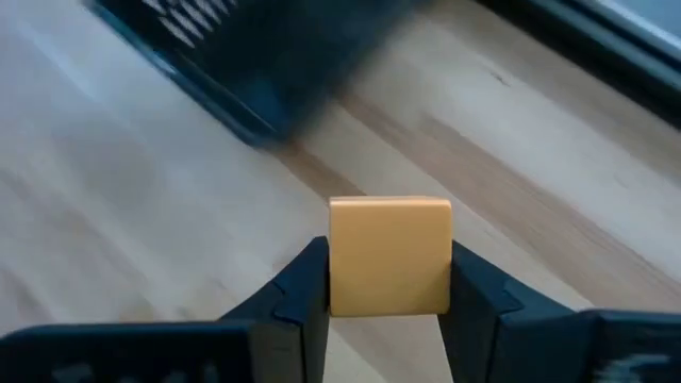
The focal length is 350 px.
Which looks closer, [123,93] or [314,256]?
[314,256]

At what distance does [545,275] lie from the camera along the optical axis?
16.3 centimetres

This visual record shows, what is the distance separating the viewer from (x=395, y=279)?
3.30 inches

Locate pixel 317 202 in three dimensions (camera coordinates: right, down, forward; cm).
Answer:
(-1.6, 0.5, 17.8)

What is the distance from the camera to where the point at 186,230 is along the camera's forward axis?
0.18m

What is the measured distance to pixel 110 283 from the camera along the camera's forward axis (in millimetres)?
176

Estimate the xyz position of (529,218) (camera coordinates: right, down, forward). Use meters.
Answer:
(0.089, 0.013, 0.169)

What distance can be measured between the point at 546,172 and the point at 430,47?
0.301 feet

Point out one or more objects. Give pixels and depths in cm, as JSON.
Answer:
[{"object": "orange block", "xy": [388, 256], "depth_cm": 8.4}]

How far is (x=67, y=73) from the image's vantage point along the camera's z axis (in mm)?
206

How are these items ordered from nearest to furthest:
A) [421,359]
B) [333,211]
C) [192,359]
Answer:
[192,359] → [333,211] → [421,359]

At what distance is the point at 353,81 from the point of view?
191 mm

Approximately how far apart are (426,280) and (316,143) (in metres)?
0.12

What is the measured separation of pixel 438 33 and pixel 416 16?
0.056 feet

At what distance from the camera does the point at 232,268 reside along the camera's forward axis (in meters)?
0.17

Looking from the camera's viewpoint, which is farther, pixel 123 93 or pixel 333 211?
pixel 123 93

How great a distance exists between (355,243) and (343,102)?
0.12 m

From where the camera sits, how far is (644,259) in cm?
16.2
